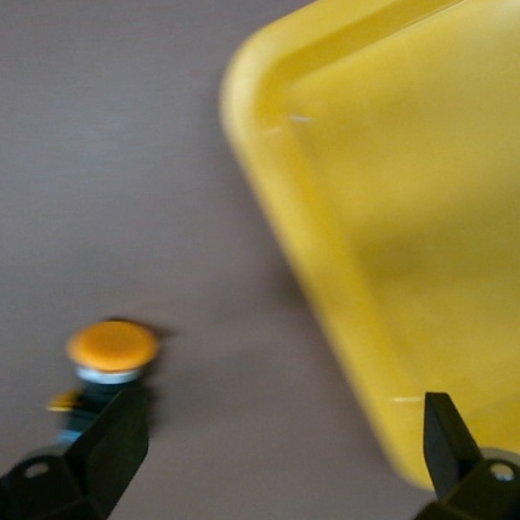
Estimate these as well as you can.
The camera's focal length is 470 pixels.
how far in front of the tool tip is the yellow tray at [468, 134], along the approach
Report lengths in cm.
8.5 cm
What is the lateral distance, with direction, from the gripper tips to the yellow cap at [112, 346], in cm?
Left by 9.6 cm
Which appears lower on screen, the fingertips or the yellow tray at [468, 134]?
The fingertips
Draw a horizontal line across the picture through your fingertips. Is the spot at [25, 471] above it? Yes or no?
No
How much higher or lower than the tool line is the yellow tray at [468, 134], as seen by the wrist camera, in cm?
Up by 9.9 cm
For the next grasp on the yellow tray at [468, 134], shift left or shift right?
Right
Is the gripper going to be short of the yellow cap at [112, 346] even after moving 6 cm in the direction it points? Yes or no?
Yes
